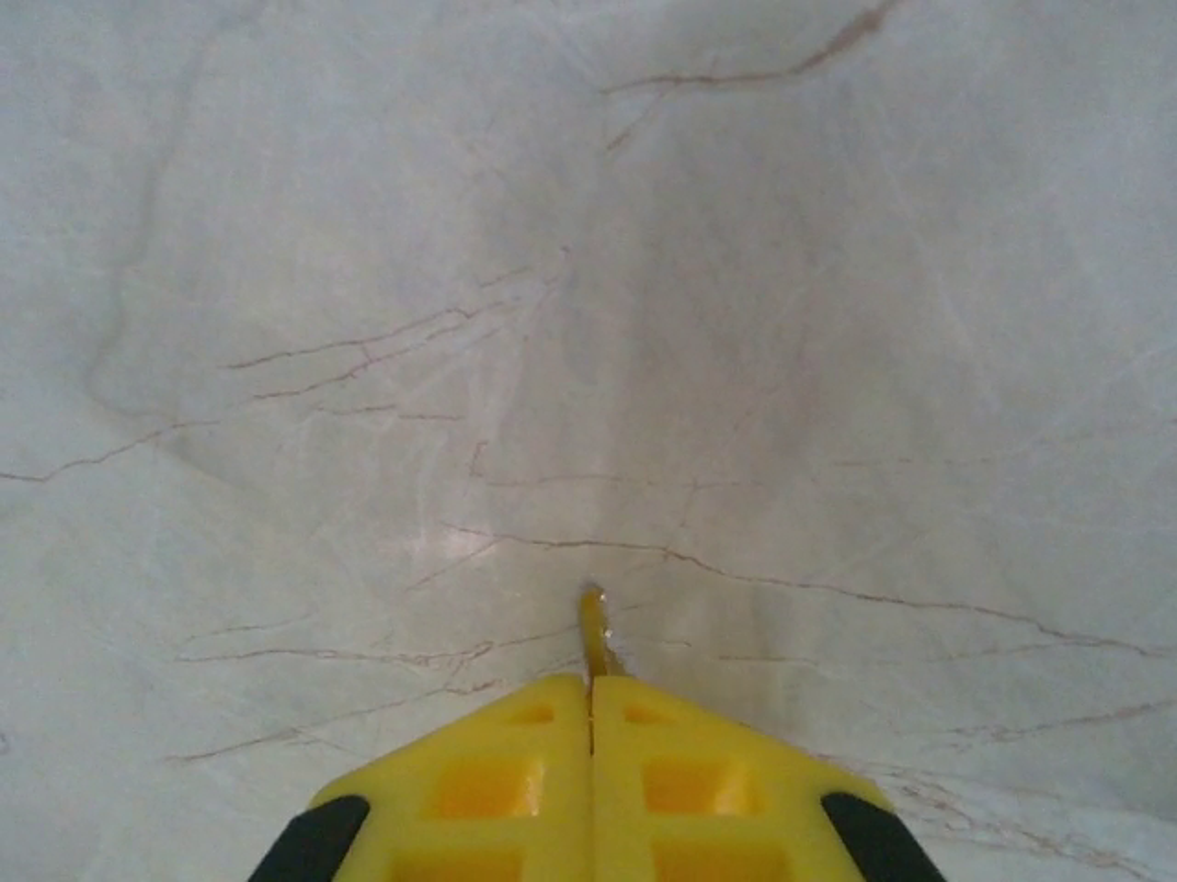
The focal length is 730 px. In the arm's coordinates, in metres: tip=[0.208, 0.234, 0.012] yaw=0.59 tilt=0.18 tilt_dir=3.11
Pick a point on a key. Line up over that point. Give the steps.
Key: pixel (593, 631)
Going straight down, the gripper lands at: (596, 693)
Offset right in the picture ≈ -0.001 m
Offset up in the picture ≈ 0.010 m
Picture right, in the arm's axes = (cos(yaw), sin(yaw)) = (cos(0.59), sin(0.59)) = (0.831, 0.556)
Picture up, in the arm's axes = (-sin(yaw), cos(yaw)) = (-0.556, 0.831)
Move = offset right * picture right + offset up * picture up = -0.001 * (0.831, 0.556) + 0.010 * (-0.556, 0.831) = (-0.006, 0.008) m
Target = tip + move = (0.208, 0.234) + (-0.006, 0.008) = (0.202, 0.242) m
Distance to move = sqrt((-0.006)^2 + 0.008^2) = 0.010 m
Already lined up (within 0.02 m)? 0.010 < 0.02, so yes
